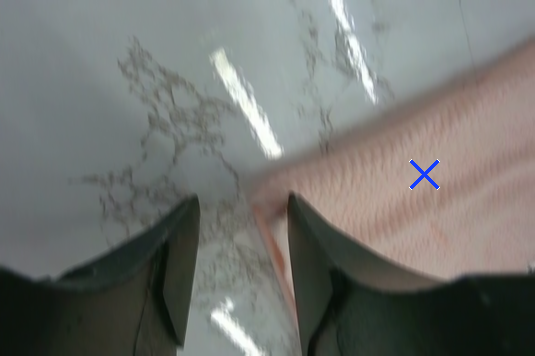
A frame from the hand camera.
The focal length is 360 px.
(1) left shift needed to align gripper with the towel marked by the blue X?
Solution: no
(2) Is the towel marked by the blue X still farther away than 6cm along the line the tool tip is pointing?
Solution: no
